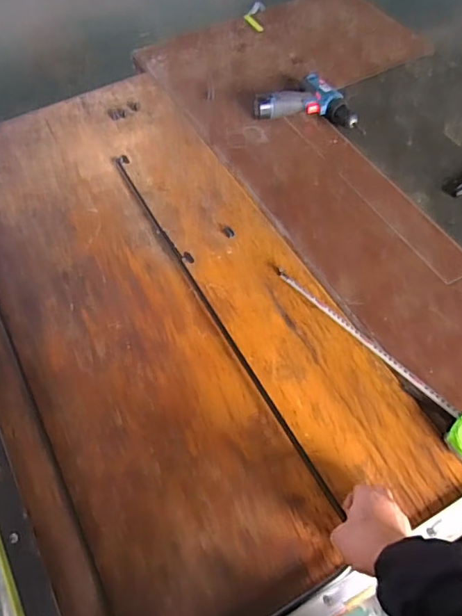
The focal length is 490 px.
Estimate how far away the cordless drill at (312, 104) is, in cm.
110.3
